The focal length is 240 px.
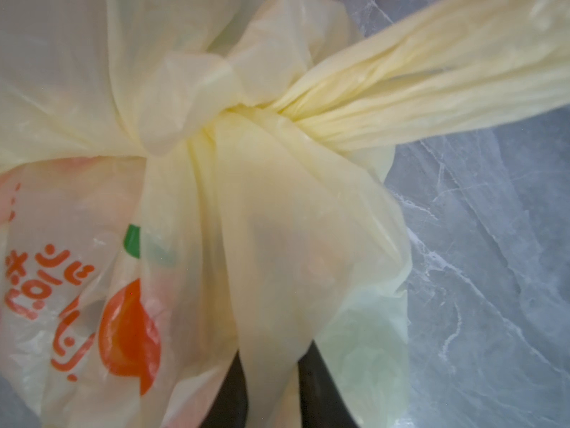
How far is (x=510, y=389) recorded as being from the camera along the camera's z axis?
7.42 inches

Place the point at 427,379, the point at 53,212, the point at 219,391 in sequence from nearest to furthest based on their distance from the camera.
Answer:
the point at 219,391 → the point at 53,212 → the point at 427,379

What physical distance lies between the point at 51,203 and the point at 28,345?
0.196 feet

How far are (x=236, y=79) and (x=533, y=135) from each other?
0.253 metres

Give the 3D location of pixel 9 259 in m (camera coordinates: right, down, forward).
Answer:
(-0.116, 0.018, 0.097)

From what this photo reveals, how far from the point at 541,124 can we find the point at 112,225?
1.009ft

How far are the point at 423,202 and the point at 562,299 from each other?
0.422 ft

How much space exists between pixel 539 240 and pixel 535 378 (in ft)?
0.321

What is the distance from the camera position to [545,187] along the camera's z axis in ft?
0.650

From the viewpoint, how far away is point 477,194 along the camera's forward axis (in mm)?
195

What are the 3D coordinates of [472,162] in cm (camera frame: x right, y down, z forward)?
(15.0, -3.8, 19.6)

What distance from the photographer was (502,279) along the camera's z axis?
0.192m

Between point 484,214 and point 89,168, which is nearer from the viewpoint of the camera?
point 89,168

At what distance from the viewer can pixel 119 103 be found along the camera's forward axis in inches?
3.14

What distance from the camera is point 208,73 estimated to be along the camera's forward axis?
69 millimetres

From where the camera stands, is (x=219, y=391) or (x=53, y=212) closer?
(x=219, y=391)

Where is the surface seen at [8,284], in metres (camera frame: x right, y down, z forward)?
(-0.117, 0.028, 0.098)

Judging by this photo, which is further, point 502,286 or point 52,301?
point 502,286

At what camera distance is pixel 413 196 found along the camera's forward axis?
0.630 feet

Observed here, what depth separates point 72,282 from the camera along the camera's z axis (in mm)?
99

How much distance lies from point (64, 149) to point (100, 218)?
0.096 ft

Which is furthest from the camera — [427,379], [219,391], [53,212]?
[427,379]

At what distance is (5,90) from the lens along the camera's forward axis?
0.078 meters
